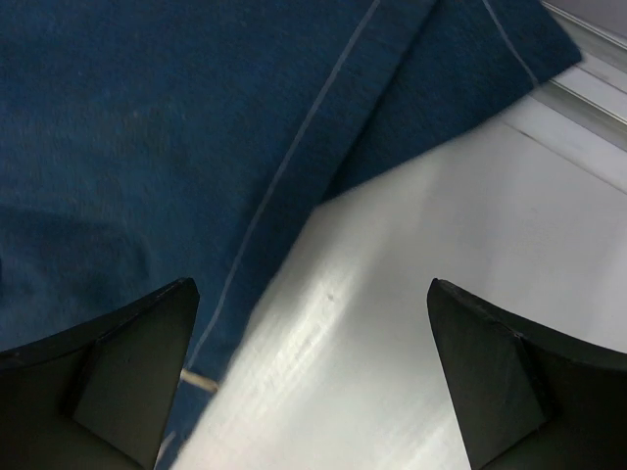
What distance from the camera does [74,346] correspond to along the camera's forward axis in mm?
82

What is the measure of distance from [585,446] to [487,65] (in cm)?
14.6

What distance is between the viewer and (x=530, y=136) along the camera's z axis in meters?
0.163

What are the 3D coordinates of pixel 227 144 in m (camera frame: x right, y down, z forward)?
(-0.040, -0.043, 0.187)

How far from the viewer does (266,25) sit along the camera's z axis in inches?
7.01

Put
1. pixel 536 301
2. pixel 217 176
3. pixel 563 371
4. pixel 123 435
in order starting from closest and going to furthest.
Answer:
pixel 563 371
pixel 123 435
pixel 536 301
pixel 217 176

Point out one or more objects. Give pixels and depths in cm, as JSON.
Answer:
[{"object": "navy cloth", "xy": [176, 127], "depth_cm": 19.2}]

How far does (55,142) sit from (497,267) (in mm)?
235

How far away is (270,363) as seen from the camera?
19.5 centimetres

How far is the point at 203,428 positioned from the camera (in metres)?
0.207

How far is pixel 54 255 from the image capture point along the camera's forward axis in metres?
0.214

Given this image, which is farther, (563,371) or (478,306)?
(478,306)

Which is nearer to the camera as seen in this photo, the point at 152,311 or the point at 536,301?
the point at 152,311

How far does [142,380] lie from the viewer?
10.3 cm

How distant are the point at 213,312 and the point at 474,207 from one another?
135mm

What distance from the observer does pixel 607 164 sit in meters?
0.155

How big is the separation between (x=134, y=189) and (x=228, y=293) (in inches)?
2.91

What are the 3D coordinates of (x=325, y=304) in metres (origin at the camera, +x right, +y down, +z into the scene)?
(0.008, 0.034, 0.187)
